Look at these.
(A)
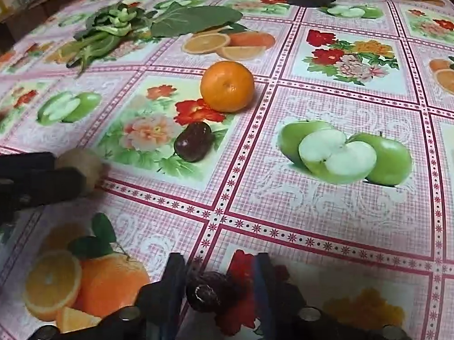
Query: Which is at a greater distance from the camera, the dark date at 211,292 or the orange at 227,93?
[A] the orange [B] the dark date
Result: A
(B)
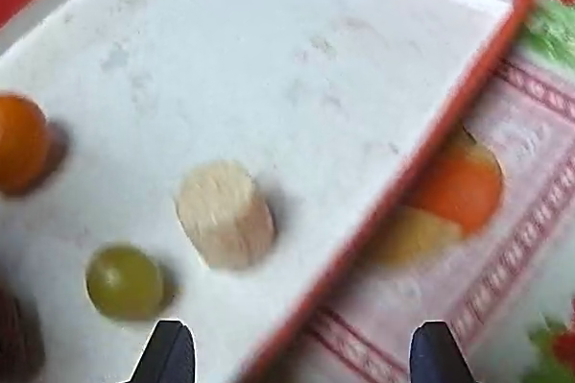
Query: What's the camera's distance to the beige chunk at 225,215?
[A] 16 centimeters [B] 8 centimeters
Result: A
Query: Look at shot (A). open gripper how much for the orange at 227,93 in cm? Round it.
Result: 4 centimeters
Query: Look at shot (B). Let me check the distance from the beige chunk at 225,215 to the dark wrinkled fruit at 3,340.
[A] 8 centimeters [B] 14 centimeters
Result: A
